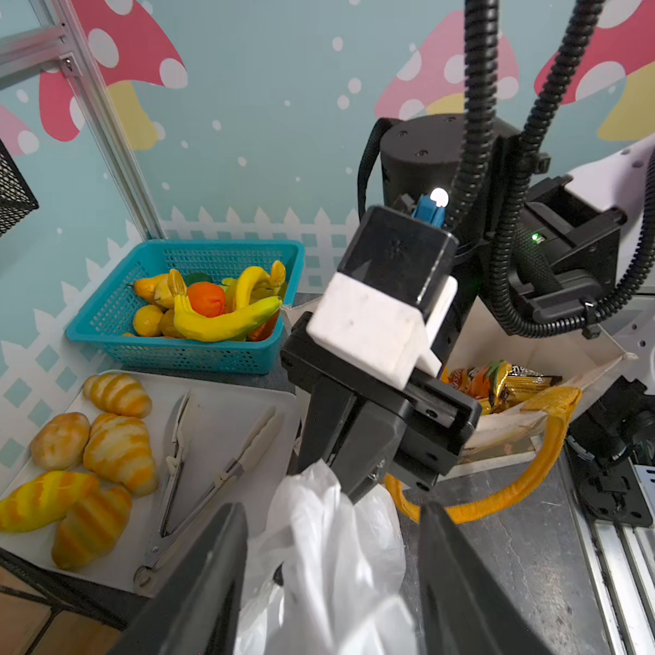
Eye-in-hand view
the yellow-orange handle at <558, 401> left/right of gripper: Right.
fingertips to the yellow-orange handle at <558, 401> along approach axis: 18.1 cm.
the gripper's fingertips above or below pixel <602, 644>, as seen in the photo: Above.
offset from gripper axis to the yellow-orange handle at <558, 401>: Right 19.5 cm, down 11.0 cm.
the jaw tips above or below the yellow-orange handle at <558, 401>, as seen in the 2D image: Below.
